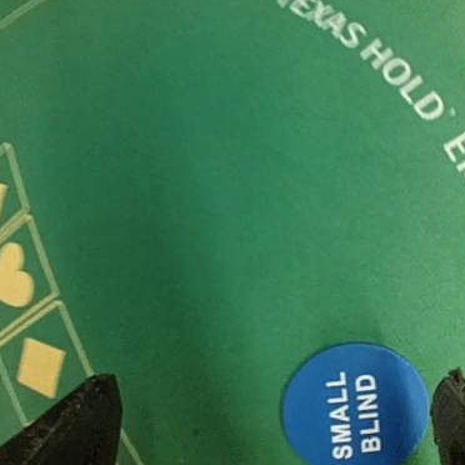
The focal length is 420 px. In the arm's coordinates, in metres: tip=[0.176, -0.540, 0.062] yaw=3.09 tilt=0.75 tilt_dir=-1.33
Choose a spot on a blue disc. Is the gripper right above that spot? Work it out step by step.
Blue disc: pixel (353, 418)
Going straight down, the gripper lands at: (307, 377)
Gap right in the image ≈ 0.016 m
Gap up in the image ≈ -0.014 m
Image right, in the arm's axes = (cos(yaw), sin(yaw)) = (cos(3.09), sin(3.09)) = (-0.999, 0.052)
Image up, in the arm's axes = (-sin(yaw), cos(yaw)) = (-0.052, -0.999)
Move = gap right × image right + gap up × image up = 0.016 × (-0.999, 0.052) + (-0.014) × (-0.052, -0.999) = (-0.015, 0.015) m
Goal = tip + move = (0.176, -0.540) + (-0.015, 0.015) = (0.161, -0.525) m
Distance to move = √((-0.015)² + 0.015²) = 0.021 m
Lined up (within 0.02 m)? 0.021 ≥ 0.02, so no
